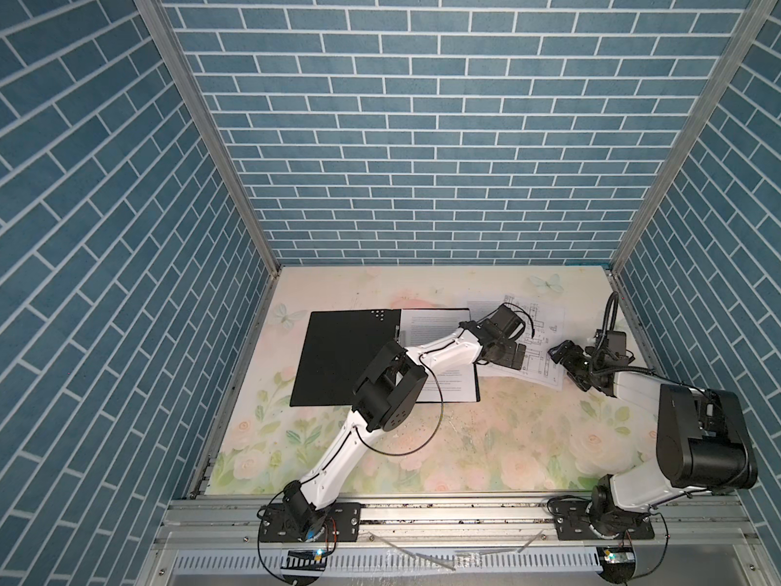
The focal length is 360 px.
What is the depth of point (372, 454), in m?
0.845
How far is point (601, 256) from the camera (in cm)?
126.3
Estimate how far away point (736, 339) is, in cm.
78.4
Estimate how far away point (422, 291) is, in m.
1.175
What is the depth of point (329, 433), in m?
0.876
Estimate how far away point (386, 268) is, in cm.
124.9
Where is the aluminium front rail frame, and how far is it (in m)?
(516, 541), 0.736 m
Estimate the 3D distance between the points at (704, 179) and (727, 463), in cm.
72.1
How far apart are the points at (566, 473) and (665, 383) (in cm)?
38.2
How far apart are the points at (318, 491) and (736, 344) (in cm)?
91.1
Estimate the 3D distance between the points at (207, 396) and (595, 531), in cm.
94.6
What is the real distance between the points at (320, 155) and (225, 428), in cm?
74.4
